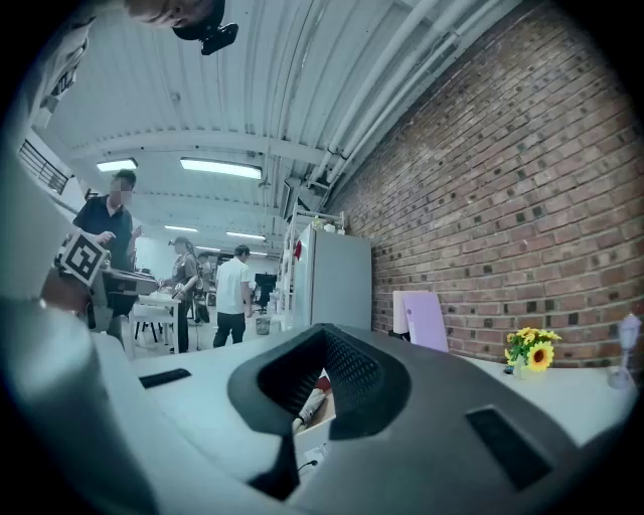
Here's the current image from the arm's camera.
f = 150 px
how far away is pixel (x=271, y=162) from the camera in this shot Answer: approx. 7.5 feet
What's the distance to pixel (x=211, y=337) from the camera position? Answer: approx. 7.9 feet
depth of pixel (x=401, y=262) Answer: approx. 3.4 feet
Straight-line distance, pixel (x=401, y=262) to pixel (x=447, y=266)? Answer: approx. 1.1 feet
